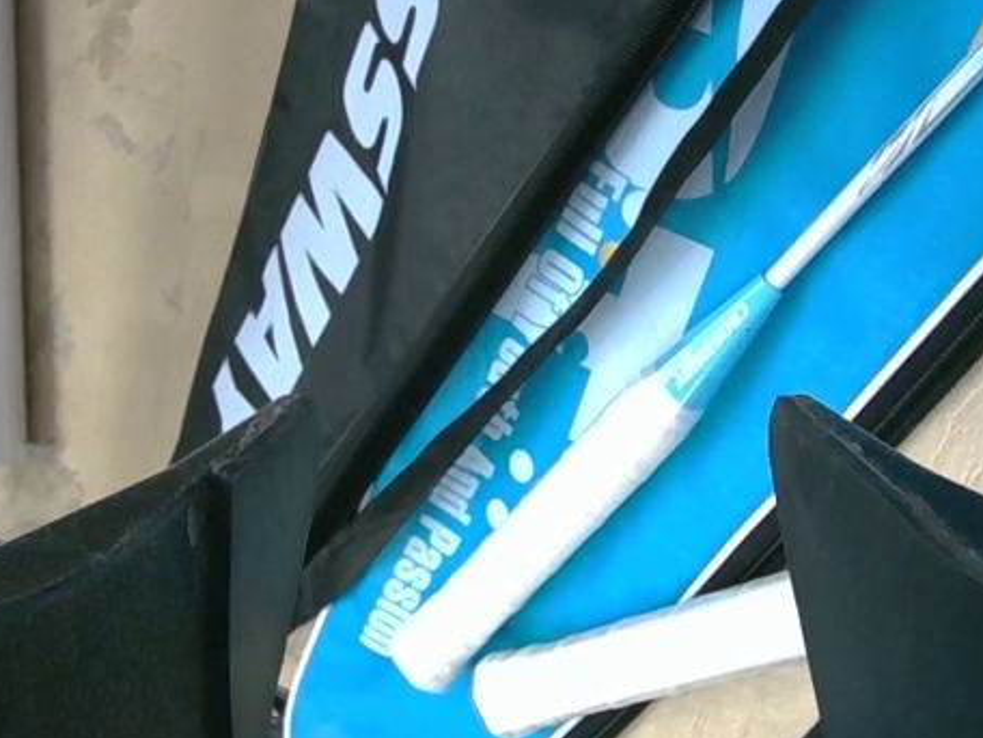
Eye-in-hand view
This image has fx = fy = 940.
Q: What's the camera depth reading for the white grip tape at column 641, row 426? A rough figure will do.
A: Approx. 29 cm
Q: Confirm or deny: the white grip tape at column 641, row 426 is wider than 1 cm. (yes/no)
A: Yes
